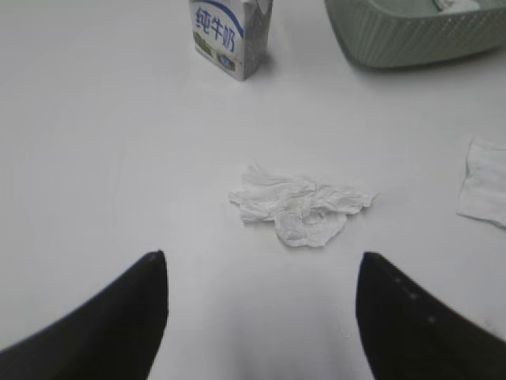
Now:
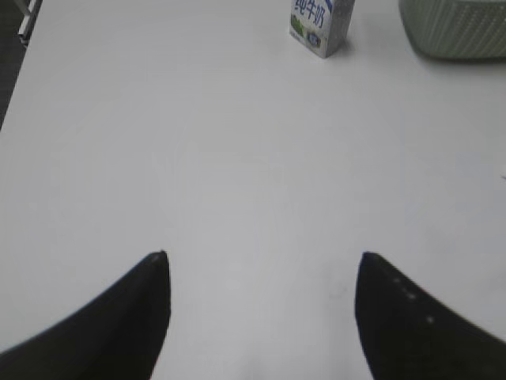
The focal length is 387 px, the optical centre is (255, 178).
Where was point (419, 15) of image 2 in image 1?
[350, 22]
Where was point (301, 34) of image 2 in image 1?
[210, 54]
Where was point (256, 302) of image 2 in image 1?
out of view
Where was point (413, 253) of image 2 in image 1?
hidden
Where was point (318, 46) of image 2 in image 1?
[232, 69]
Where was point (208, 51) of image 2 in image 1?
[92, 86]
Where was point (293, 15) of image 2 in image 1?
[196, 32]
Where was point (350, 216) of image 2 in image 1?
[299, 297]
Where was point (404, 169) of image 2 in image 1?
[352, 224]
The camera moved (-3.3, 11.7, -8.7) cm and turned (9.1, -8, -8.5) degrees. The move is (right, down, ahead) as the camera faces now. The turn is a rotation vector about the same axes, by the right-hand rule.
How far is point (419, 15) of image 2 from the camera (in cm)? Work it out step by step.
Match in image 1: (350, 22)
Lens distortion: small
Without the rotation = (350, 22) rotated by (-9.1, 8, 8.5) degrees = (422, 103)
Parallax in y = 103 - 15 = 88 px
Pixels from centre = 103 - 178 = -75 px
Depth = (focal length * move down - pixels from centre * move ahead) / parallax = (387 * 11.7 - (-75) * (-8.7)) / 88 = (4527.9 - 652.5) / 88 = 3875.4 / 88 = 44.0 cm
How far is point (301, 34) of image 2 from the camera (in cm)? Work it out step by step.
Match in image 1: (210, 54)
Lens distortion: small
Without the rotation = (210, 54) rotated by (-9.1, 8, 8.5) degrees = (278, 118)
Parallax in y = 118 - 34 = 84 px
Pixels from centre = 118 - 178 = -60 px
Depth = (focal length * move down - pixels from centre * move ahead) / parallax = (387 * 11.7 - (-60) * (-8.7)) / 84 = (4527.9 - 522) / 84 = 4005.9 / 84 = 47.7 cm
